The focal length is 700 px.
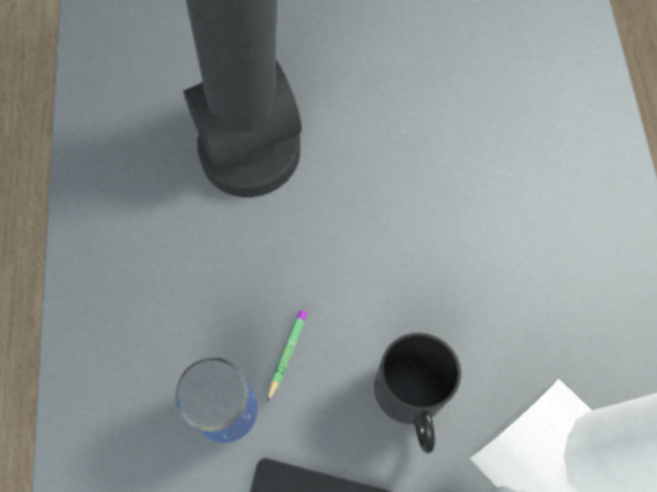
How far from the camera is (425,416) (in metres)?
0.695

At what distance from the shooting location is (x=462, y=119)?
919 millimetres

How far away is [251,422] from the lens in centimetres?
74.6

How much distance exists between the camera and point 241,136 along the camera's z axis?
77.4 cm

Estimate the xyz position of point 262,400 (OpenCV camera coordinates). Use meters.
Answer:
(-0.076, 0.176, 0.782)

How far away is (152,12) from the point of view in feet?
3.243

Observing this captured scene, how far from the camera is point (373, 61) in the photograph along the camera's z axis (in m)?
0.953

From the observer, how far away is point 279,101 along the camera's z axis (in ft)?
2.534

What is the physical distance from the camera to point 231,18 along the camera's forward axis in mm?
544

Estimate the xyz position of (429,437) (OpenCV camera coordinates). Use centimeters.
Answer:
(9.6, 18.8, 69.1)

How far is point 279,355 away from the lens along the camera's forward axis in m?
0.802
